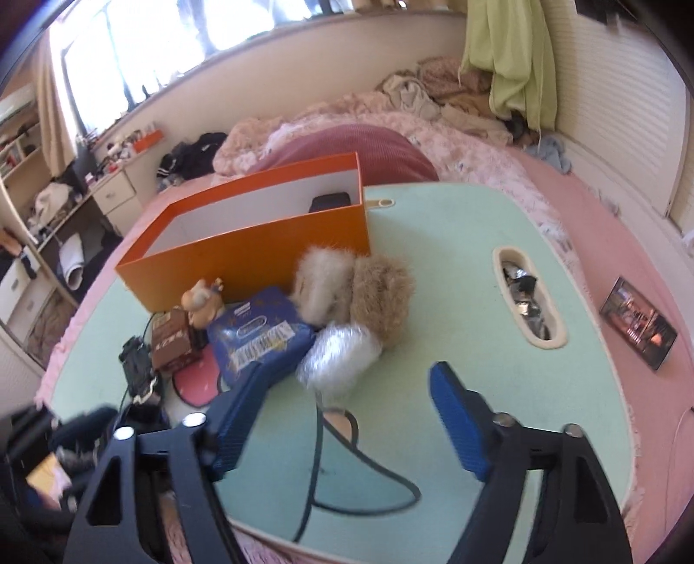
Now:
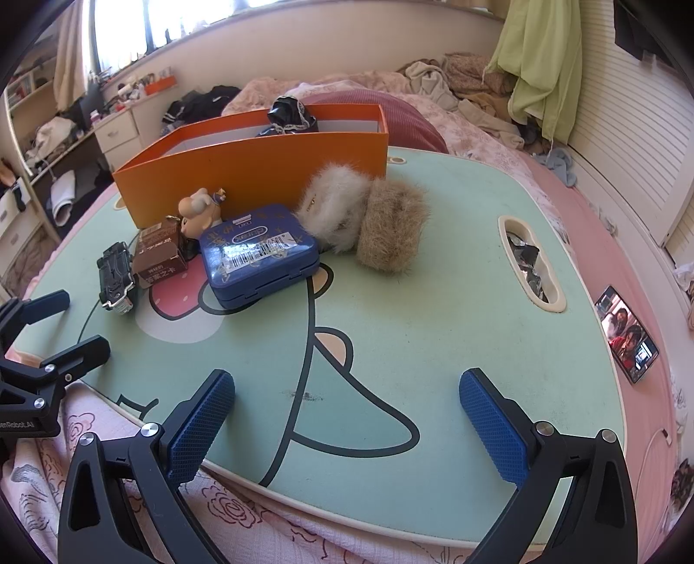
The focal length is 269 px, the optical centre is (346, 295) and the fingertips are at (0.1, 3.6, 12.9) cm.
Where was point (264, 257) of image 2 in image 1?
[267, 351]
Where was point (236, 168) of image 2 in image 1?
[227, 256]
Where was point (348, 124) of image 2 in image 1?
[329, 179]
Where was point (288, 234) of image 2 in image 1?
[285, 324]
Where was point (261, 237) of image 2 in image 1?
[262, 329]
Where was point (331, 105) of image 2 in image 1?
[310, 162]
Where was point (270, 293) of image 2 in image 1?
[280, 380]
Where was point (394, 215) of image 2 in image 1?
[379, 296]
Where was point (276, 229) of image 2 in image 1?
[275, 318]
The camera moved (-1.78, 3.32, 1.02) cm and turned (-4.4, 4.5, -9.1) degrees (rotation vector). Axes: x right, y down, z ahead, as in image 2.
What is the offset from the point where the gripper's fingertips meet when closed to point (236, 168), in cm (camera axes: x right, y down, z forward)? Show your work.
In image 1: (227, 256)
Lens distortion: too large to triangulate
Estimated depth: about 15.6 cm
Right of the camera: about -7.5 cm
Down from the camera: about -8.7 cm
Offset = (right, down, depth) - fingertips = (-7.5, -8.7, 15.6) - (0.1, 3.6, 12.9) = (-7.6, -12.3, 2.7) cm
Between the fingers? no
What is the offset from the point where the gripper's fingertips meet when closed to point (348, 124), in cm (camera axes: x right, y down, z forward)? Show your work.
In image 1: (329, 179)
Lens distortion: too large to triangulate
Estimated depth: about 23.3 cm
Right of the camera: about 0.2 cm
Down from the camera: about -17.5 cm
Offset = (right, down, depth) - fingertips = (0.2, -17.5, 23.3) - (0.1, 3.6, 12.9) = (0.1, -21.1, 10.4) cm
Between the fingers? no
